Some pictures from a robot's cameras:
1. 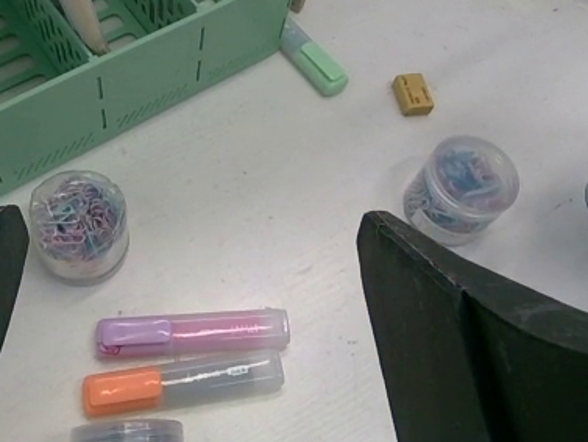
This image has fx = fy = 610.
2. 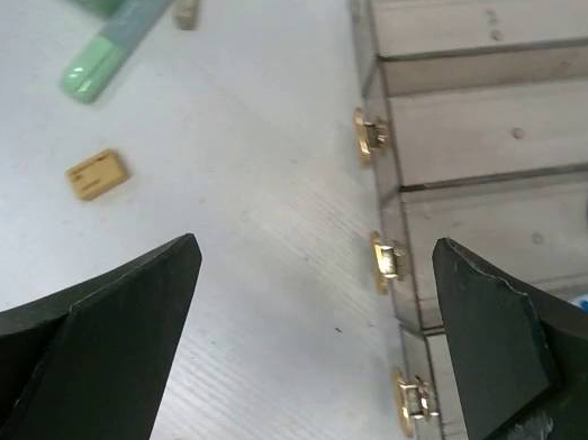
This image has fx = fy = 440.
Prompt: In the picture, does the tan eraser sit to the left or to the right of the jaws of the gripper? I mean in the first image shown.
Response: right

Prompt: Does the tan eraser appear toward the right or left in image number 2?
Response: left

